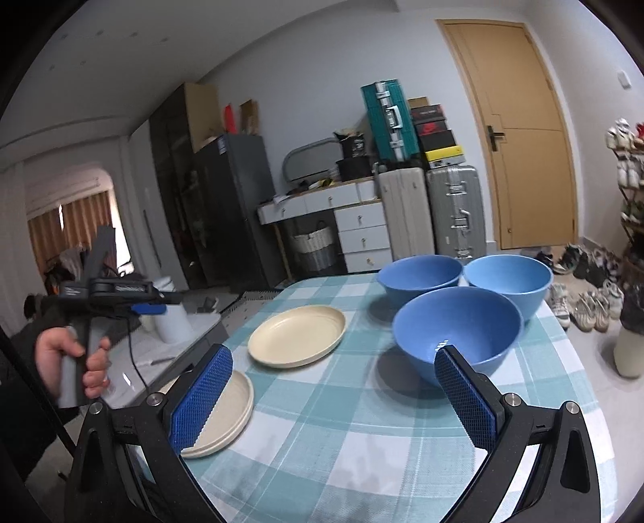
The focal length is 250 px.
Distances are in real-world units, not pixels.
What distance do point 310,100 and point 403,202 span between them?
1.346 metres

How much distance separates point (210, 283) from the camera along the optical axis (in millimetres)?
2506

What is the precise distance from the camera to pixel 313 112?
184.7cm

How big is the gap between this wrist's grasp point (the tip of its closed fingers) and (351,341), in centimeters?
31.5

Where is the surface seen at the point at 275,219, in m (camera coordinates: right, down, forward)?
(-0.455, -0.463, 1.862)

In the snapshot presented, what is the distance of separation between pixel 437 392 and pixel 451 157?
157.3 cm

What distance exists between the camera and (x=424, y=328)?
33.6 centimetres

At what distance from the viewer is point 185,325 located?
0.806m

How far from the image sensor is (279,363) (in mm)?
384

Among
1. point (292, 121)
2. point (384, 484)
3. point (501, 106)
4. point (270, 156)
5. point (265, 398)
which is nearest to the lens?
point (384, 484)

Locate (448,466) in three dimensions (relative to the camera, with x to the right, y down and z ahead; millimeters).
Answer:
(116, 189, 174)

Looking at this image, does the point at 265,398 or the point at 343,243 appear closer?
the point at 265,398

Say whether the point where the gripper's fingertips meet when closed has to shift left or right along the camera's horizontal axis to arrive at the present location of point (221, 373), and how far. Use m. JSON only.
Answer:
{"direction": "left", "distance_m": 0.050}

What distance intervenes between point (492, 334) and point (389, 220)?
1.370 metres

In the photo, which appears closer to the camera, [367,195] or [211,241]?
[367,195]

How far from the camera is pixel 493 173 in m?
1.563

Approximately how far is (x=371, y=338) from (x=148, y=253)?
11.354ft

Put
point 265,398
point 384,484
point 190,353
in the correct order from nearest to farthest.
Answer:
point 384,484 < point 265,398 < point 190,353

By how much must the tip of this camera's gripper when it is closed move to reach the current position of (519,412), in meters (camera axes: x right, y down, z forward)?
(0.059, 0.007, -0.076)

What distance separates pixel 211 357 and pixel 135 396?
716mm

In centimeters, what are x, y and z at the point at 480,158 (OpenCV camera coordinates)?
(118.3, -96.3, 155.3)

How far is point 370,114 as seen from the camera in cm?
135.8

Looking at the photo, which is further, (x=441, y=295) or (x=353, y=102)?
(x=353, y=102)

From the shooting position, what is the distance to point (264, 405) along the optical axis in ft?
1.050

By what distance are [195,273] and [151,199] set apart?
1.137 m

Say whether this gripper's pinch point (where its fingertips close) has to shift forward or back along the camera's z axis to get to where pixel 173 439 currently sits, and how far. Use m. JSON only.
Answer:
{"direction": "back", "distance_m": 0.077}

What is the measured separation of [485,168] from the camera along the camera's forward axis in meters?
1.572
